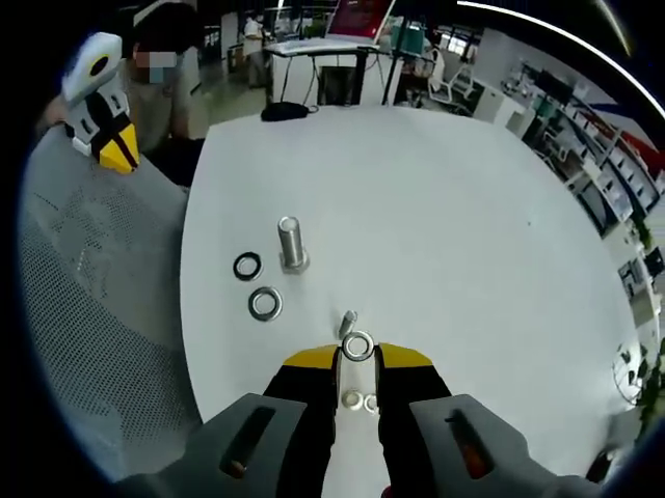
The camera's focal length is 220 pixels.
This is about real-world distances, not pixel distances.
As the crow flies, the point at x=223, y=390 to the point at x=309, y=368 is 15.3cm.
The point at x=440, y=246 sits 27.9cm from the camera.
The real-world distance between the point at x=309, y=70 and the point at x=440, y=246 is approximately 215.3cm.
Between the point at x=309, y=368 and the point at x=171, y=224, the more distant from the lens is the point at x=171, y=224.
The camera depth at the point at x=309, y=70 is 153.6cm.
